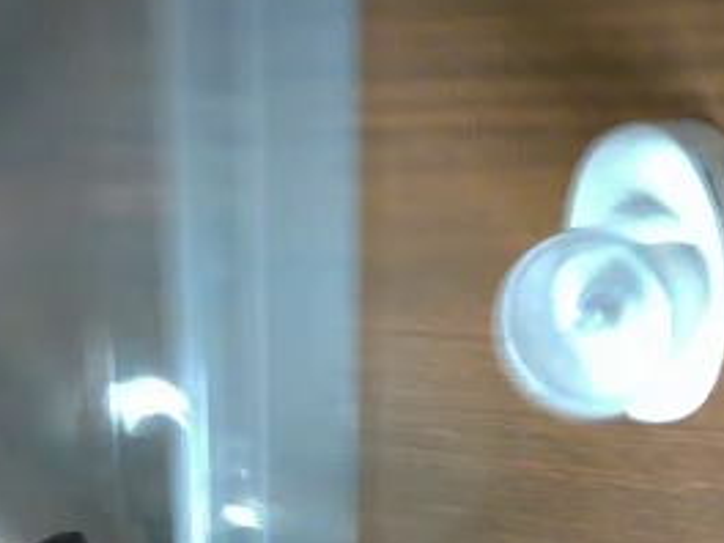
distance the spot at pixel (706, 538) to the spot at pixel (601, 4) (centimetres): 17.1
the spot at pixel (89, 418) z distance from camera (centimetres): 39.0
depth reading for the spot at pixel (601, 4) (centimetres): 25.9
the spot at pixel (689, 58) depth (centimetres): 24.9
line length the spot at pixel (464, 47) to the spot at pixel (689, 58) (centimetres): 7.2
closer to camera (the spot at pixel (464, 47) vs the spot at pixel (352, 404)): spot at pixel (464, 47)
